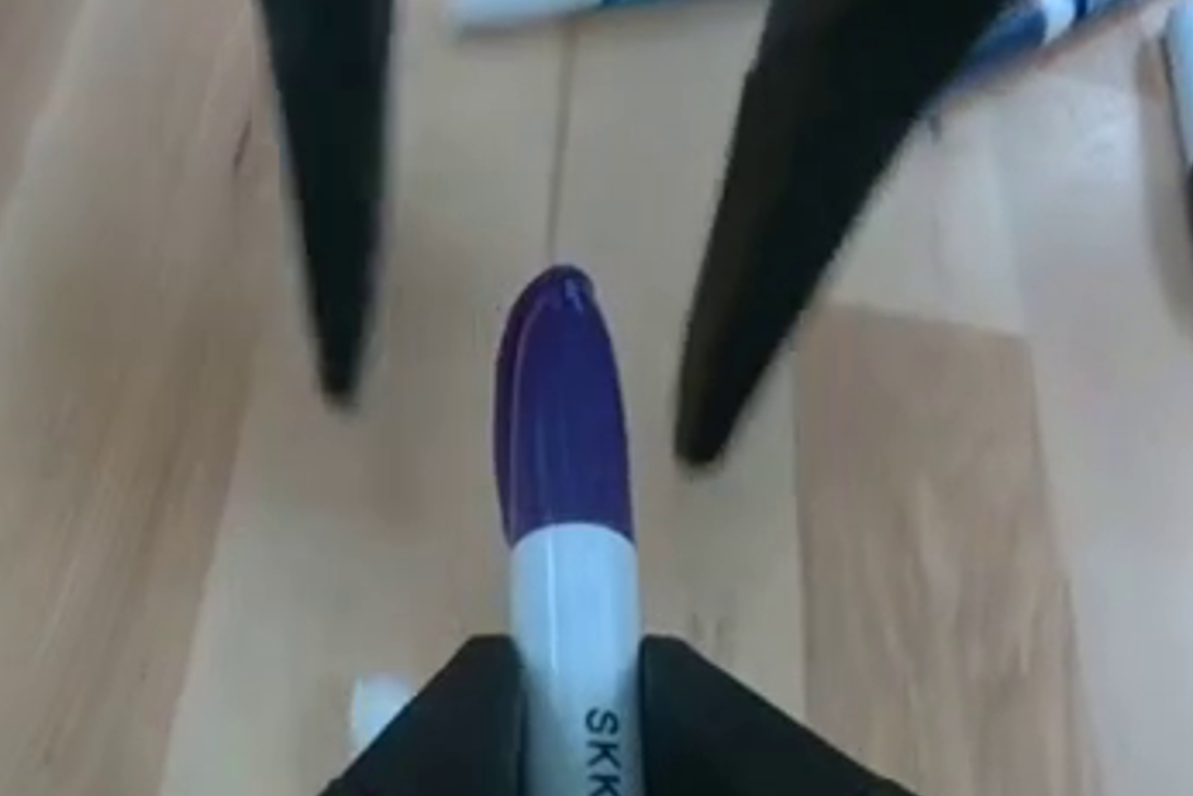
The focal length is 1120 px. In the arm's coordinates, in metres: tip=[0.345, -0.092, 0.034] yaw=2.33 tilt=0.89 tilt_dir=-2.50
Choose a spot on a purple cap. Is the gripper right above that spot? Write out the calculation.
Purple cap: pixel (563, 422)
Spot straight below the gripper: (583, 695)
Offset right in the image ≈ -0.003 m
Offset up in the image ≈ 0.025 m
Image right, in the arm's axes = (cos(yaw), sin(yaw)) = (cos(2.33), sin(2.33)) = (-0.688, 0.725)
Image up, in the arm's axes = (-sin(yaw), cos(yaw)) = (-0.725, -0.688)
Move = offset right × image right + offset up × image up = -0.003 × (-0.688, 0.725) + 0.025 × (-0.725, -0.688) = (-0.016, -0.019) m
Goal = tip + move = (0.345, -0.092) + (-0.016, -0.019) = (0.329, -0.111) m
Distance to move = √((-0.016)² + (-0.019)²) = 0.025 m
Lined up (within 0.02 m)? 0.025 ≥ 0.02, so no
